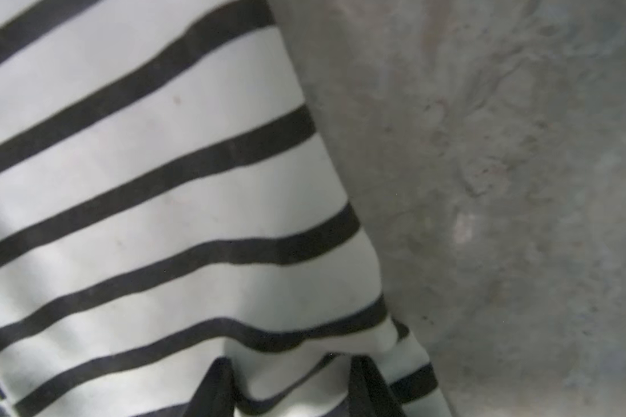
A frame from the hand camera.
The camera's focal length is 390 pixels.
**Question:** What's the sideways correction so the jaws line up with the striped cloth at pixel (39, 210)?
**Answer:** Something like 52 millimeters to the left.

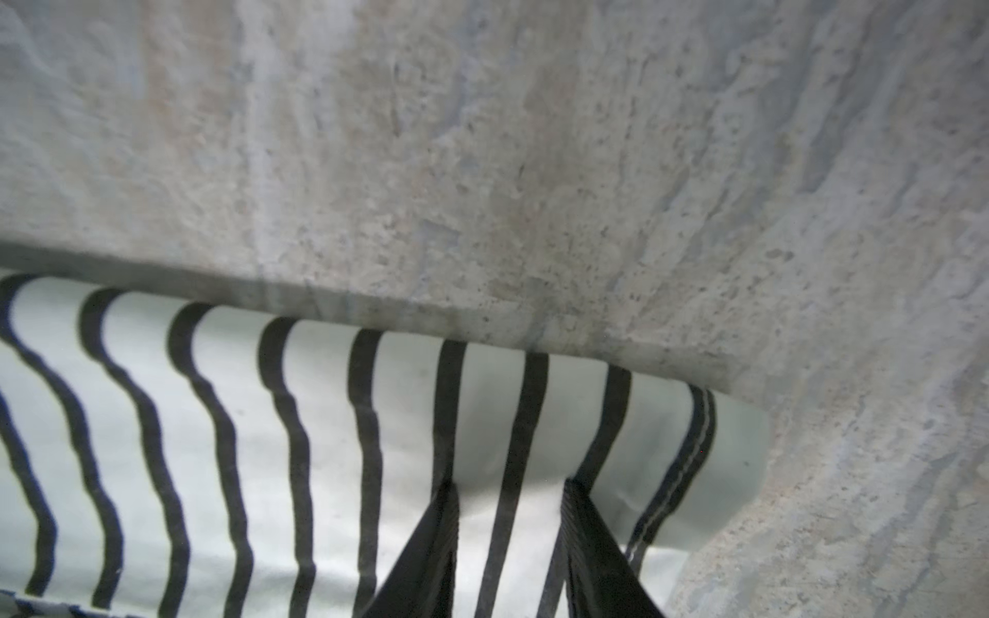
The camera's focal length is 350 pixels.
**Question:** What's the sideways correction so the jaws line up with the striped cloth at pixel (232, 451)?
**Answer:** Something like 70 millimeters to the left.

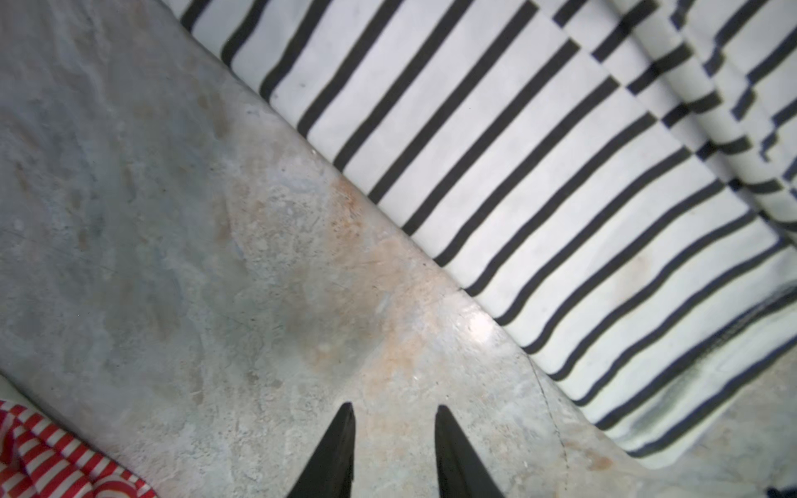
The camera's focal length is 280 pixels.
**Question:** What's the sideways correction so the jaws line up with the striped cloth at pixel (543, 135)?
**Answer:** Something like 61 millimeters to the right.

